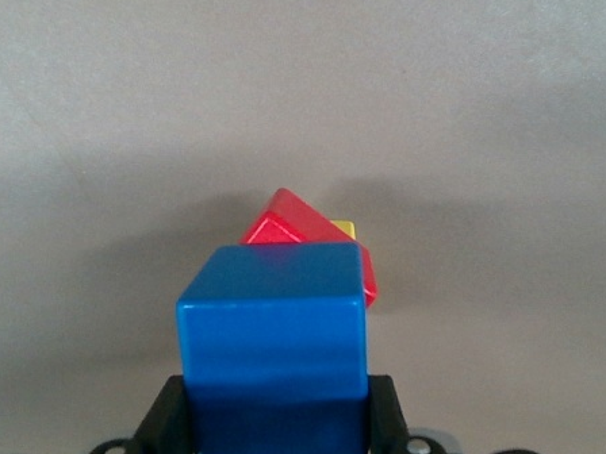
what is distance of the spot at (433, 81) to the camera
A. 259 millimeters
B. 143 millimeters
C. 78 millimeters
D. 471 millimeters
A.
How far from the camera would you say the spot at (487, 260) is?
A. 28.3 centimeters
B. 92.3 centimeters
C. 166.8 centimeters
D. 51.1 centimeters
A.
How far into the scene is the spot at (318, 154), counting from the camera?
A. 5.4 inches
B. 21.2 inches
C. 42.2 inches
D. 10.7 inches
D.
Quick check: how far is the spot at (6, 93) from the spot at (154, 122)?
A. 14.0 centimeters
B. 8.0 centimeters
B.
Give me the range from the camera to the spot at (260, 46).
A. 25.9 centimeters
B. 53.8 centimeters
A.
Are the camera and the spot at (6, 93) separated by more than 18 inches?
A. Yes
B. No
B.
